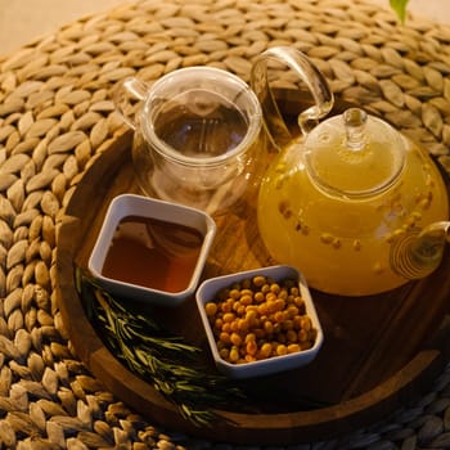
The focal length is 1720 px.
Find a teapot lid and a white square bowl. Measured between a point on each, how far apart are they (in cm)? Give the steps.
Teapot lid: pixel (354, 154), depth ≈ 119.7 cm
White square bowl: pixel (271, 361), depth ≈ 117.2 cm
Difference across the image ≈ 15.3 cm
Depth difference = 119.7 − 117.2 = 2.5 cm
Distance = √(difference across the image² + depth difference²) = √(15.3² + 2.5²) = 15.5 cm
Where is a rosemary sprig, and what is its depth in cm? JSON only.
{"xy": [157, 355], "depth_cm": 119.5}
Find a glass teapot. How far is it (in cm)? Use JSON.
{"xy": [349, 194], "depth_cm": 118.7}
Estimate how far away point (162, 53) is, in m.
1.357
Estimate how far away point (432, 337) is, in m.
1.208
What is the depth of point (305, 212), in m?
1.203
